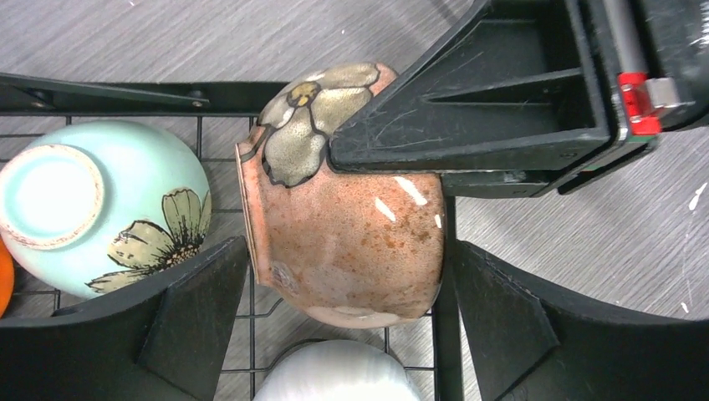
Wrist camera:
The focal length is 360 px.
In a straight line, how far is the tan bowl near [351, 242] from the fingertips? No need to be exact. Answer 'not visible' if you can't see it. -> Approximately 3 centimeters.
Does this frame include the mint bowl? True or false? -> True.
